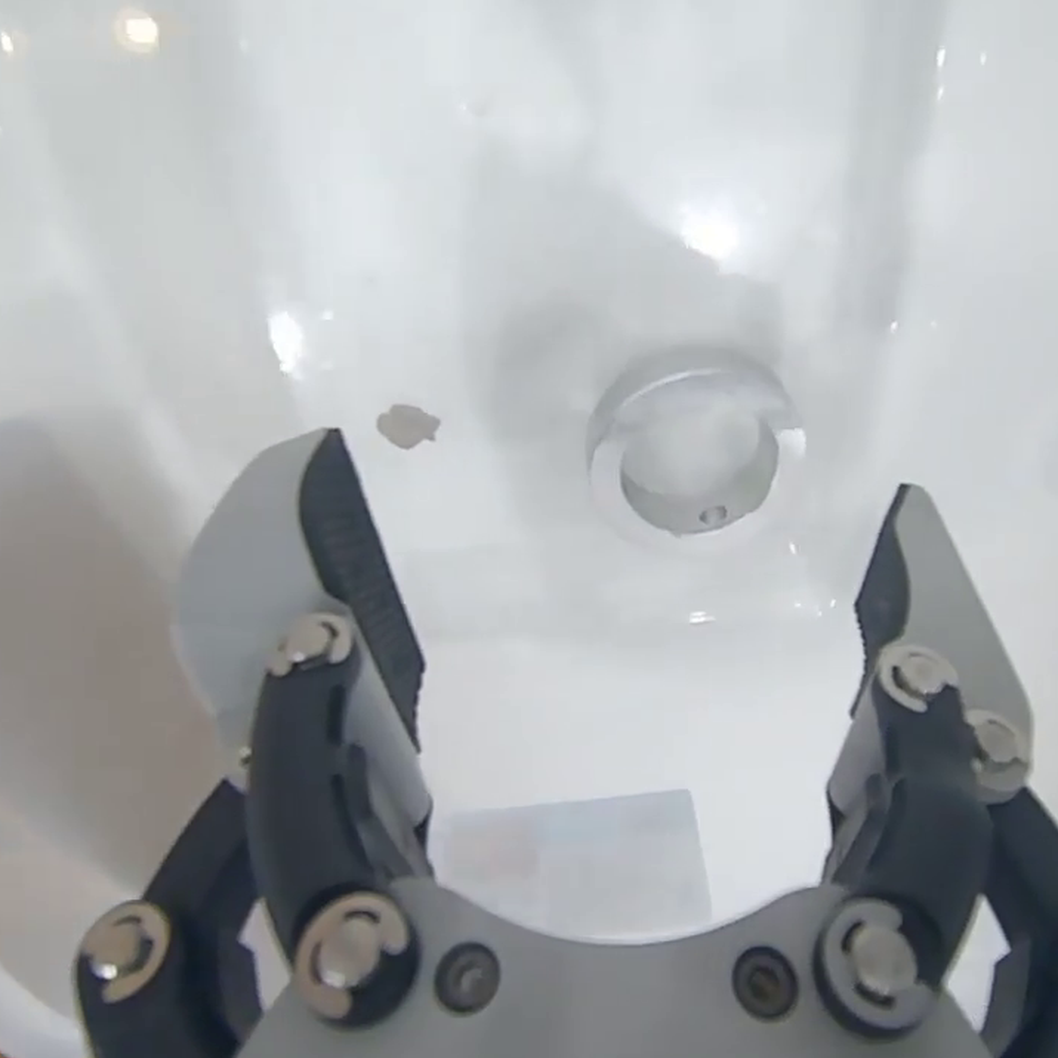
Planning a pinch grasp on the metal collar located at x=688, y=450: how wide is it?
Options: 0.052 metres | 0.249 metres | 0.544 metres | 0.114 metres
0.052 metres
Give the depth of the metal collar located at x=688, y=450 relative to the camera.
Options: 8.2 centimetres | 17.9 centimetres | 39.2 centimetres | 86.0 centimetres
17.9 centimetres
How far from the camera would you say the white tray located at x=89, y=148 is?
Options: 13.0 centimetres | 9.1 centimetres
13.0 centimetres
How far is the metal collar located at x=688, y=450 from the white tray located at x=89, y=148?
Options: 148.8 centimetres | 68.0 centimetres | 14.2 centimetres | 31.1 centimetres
14.2 centimetres
